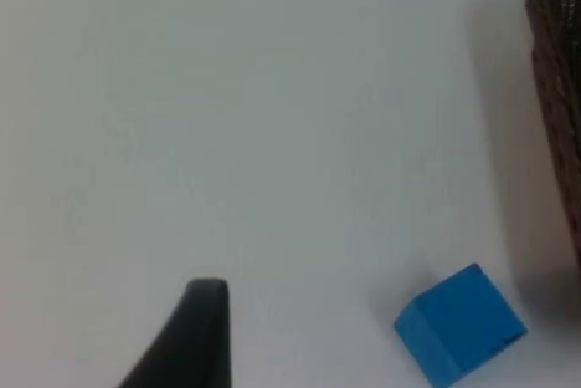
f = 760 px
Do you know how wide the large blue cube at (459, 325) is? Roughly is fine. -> 3 in
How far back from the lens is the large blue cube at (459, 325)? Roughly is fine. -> 17 in
